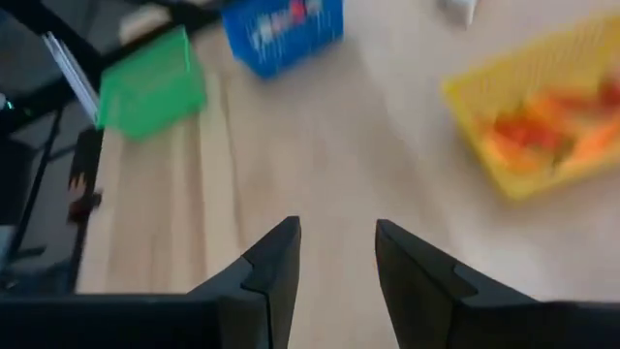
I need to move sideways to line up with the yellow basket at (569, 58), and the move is 21 cm to the right.
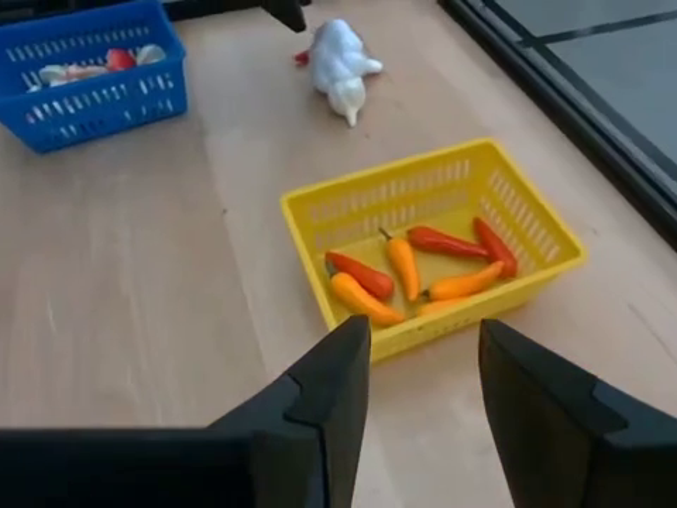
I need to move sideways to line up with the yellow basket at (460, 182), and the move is 4 cm to the right.
